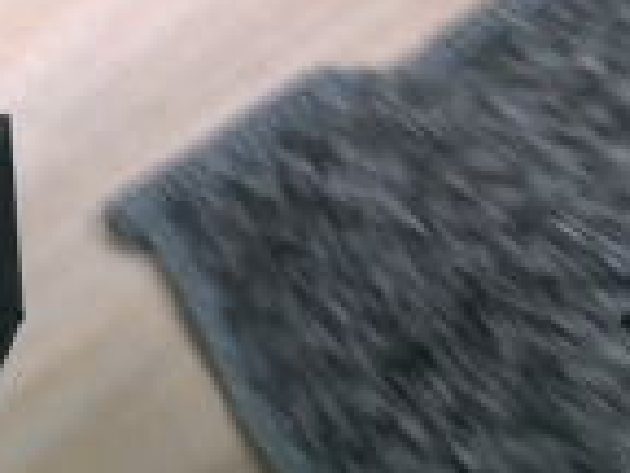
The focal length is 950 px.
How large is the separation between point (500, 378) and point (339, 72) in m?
0.051

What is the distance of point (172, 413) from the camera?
0.419 ft

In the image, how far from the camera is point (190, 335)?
131 mm

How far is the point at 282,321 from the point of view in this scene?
0.133m

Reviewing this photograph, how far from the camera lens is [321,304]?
0.442ft

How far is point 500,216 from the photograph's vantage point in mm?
142

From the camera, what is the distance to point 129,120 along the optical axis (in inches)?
5.45

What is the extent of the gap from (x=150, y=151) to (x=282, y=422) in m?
0.043

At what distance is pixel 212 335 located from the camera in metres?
0.131

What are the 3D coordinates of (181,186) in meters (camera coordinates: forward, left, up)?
(0.136, 0.019, 0.007)

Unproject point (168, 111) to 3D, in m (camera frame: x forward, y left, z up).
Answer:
(0.140, 0.022, 0.019)

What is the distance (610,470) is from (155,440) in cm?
6.1

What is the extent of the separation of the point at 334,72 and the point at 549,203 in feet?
0.123

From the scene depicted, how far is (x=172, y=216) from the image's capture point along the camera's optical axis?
0.443 ft

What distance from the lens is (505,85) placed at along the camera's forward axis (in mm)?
149

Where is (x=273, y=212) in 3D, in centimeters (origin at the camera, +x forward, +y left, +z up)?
(13.8, 0.6, 0.4)

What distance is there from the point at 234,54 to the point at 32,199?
0.123 feet

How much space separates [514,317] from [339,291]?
0.082ft
